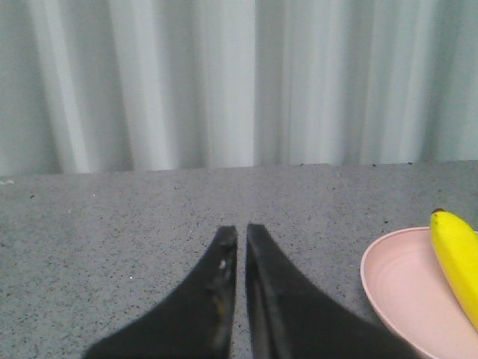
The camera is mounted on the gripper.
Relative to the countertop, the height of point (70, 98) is 13.9 cm.
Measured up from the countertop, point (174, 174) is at 0.0 cm.
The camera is 25.8 cm above the countertop.
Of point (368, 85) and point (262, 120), point (262, 120) is lower.
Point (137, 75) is 17.1 cm above the countertop.
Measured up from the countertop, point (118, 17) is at 26.1 cm.
